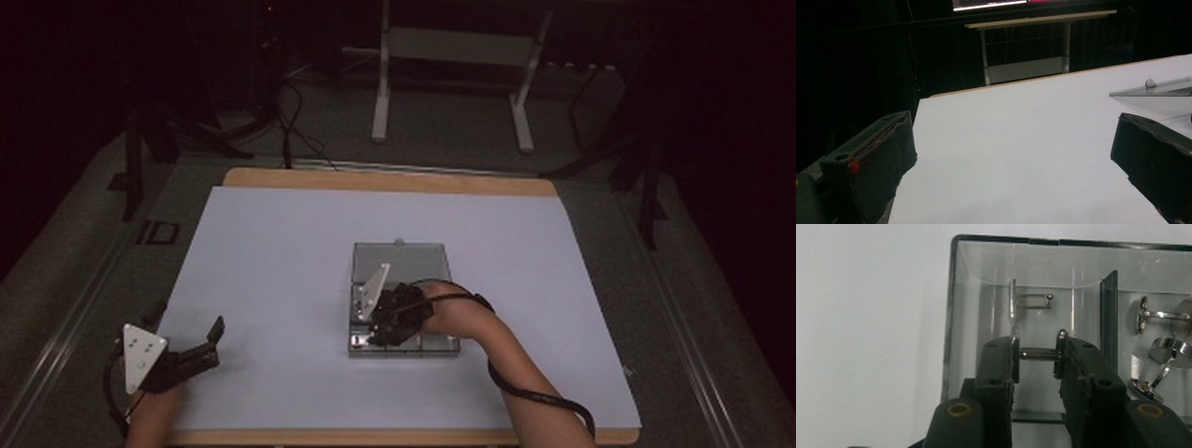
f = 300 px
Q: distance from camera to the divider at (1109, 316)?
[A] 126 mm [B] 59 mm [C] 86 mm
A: [A]
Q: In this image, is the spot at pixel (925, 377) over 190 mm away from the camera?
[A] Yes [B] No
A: [B]
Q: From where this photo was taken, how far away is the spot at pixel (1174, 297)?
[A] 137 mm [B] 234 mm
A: [A]
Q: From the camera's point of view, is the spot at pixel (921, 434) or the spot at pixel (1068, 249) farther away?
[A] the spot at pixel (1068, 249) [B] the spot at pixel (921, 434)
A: [B]
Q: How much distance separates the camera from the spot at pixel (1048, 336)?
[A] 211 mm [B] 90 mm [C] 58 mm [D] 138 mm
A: [D]
